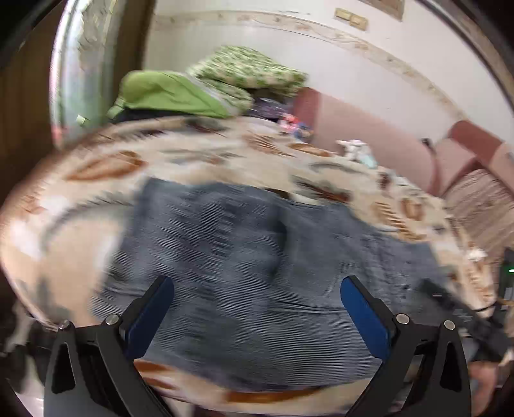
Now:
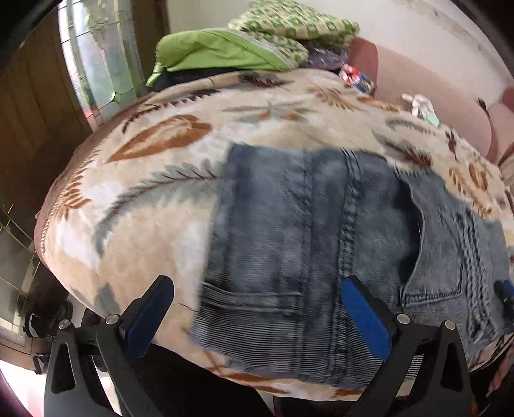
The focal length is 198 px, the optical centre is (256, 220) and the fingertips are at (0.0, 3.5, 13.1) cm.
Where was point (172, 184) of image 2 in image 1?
[107, 206]
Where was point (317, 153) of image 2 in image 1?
[205, 186]
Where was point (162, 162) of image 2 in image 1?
[103, 188]
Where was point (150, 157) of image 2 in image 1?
[95, 182]
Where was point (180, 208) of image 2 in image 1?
[107, 224]
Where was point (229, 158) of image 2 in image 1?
[143, 187]
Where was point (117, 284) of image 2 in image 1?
[54, 276]
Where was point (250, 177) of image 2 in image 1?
[152, 201]
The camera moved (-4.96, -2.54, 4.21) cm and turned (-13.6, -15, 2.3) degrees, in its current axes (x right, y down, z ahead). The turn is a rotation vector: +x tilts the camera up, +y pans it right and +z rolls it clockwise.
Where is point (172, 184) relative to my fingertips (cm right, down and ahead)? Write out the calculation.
Match in image 1: (107, 206)
Lens distortion: too large to triangulate
Estimated depth ≈ 18.8 cm
Right of the camera ≈ -8.7 cm
Down from the camera ≈ -3.8 cm
Offset = (right, down, depth) - fingertips = (-8.7, -3.8, 18.8) - (0.0, 3.5, 13.1) = (-8.7, -7.3, 5.7) cm
If I closed now, would that point be between the fingertips? no
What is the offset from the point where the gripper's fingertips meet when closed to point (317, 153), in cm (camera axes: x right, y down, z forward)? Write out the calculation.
Match in image 1: (205, 186)
Lens distortion: too large to triangulate
Estimated depth ≈ 14.2 cm
Right of the camera ≈ 4.8 cm
Down from the camera ≈ -5.2 cm
Offset = (right, down, depth) - fingertips = (4.8, -5.2, 14.2) - (0.0, 3.5, 13.1) = (4.8, -8.7, 1.1) cm
If I closed now, would that point be between the fingertips? no
